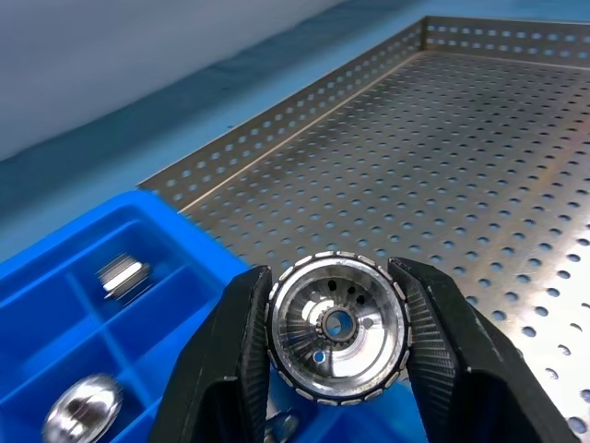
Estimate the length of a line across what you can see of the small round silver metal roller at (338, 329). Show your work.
Real size ≈ 3.8 cm
Endpoints: (338, 252), (338, 403)
Size in pixels = 403 - 252 = 151 px
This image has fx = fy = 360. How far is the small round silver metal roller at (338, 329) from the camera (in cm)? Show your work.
Distance = focal length · real size / size in pixels = 360 · 3.8 / 151 = 9.1 cm
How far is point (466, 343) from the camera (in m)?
0.066
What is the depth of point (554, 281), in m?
0.205
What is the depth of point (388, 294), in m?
0.092
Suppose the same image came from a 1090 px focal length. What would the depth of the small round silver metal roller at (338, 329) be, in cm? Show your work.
Distance = focal length · real size / size in pixels = 1090 · 3.8 / 151 = 27.4 cm
